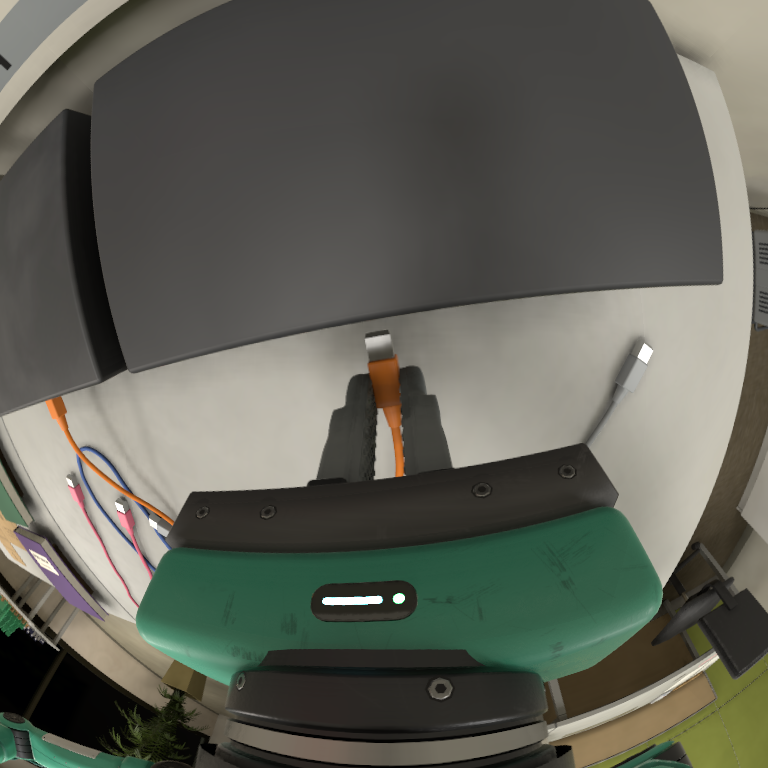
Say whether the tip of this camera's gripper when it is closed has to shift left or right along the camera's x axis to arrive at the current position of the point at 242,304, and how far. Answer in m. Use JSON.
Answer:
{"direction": "left", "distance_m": 0.046}

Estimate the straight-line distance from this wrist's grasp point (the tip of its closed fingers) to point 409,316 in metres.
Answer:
0.053

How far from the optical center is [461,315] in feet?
0.633

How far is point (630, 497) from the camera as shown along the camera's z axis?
24.1 cm

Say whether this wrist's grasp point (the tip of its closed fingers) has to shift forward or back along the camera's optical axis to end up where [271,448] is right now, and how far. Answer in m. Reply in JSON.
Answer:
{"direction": "forward", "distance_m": 0.066}

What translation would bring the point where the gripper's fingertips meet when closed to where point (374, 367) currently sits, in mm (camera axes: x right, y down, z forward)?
(-6, -9, -10)

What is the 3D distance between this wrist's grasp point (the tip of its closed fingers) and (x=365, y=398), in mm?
28

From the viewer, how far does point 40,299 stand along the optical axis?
9.5 cm

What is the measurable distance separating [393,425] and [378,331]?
0.047 meters

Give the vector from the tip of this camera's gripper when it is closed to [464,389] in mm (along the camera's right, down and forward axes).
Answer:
(50, 2, 45)

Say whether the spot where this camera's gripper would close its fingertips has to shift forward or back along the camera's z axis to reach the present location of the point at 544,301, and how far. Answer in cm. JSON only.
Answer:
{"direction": "forward", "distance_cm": 2.2}

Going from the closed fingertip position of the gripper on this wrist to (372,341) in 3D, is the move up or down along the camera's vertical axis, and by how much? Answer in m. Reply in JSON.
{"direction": "up", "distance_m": 0.021}

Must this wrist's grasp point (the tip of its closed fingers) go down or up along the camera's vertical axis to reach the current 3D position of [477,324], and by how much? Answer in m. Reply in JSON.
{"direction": "up", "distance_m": 0.038}

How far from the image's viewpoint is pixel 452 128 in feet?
0.246

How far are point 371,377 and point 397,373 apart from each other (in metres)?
0.012

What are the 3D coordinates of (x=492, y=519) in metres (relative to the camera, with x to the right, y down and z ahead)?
(0.022, 0.027, 0.061)

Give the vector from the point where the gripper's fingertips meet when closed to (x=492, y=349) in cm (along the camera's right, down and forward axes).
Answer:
(6.5, -2.3, 3.5)

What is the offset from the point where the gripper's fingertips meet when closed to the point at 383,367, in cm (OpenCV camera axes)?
(-0.2, -0.9, -1.0)

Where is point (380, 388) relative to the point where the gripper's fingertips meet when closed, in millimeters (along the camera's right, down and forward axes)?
(-4, 0, -7)
